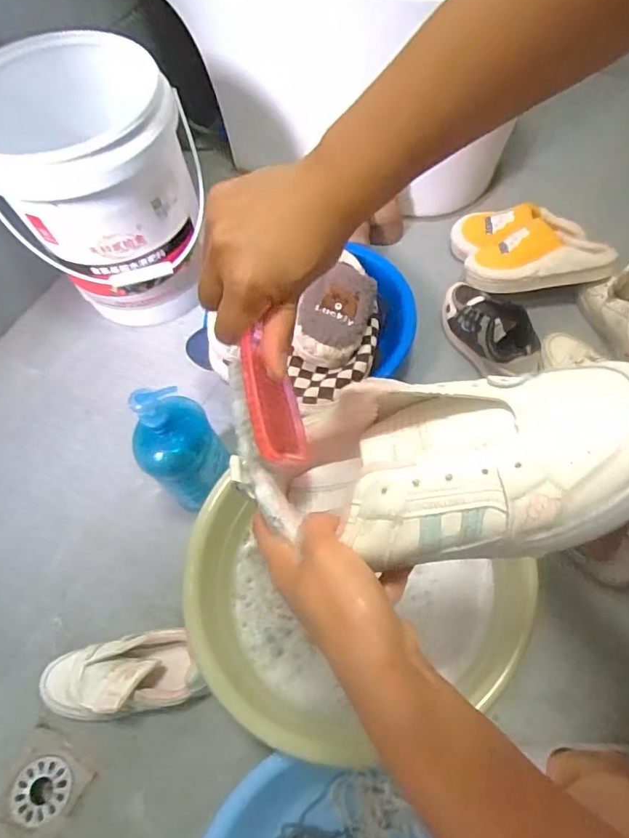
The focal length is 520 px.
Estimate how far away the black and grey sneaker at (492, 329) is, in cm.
87.7
